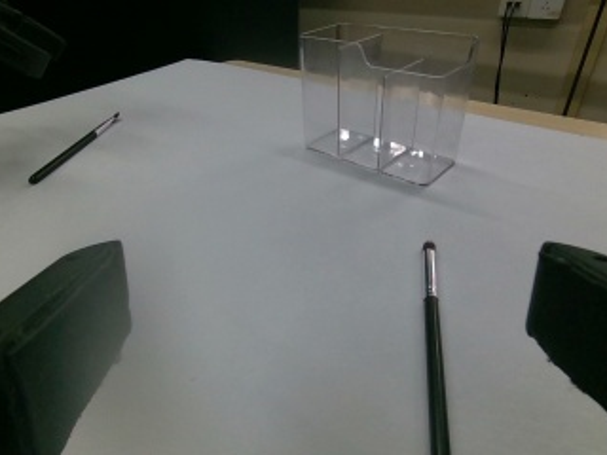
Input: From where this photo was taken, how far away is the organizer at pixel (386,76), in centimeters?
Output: 29.4 cm
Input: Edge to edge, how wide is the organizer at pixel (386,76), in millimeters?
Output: 130 mm
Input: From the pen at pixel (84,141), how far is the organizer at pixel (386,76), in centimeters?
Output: 31.2 cm
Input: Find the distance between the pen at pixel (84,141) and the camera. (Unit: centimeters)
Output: 42.6 cm
